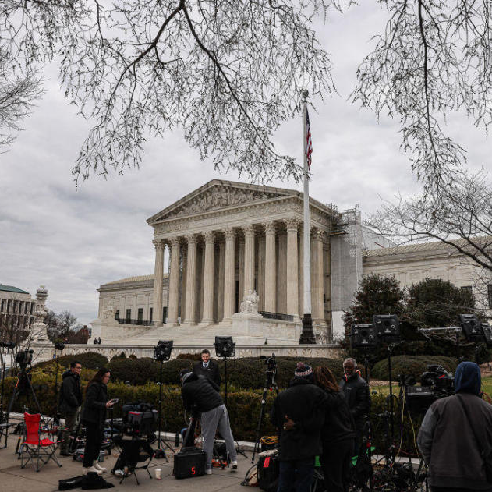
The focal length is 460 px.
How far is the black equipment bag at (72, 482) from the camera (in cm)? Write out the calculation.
Edges: (58, 485), (83, 480)
Physical span ~ 36.9 cm
Span in the image = sqrt((83 - 58)**2 + (485 - 480)**2) = 25 px
Depth = focal length * physical span / span in the image = 460 * 36.9 / 25 = 679.0 cm
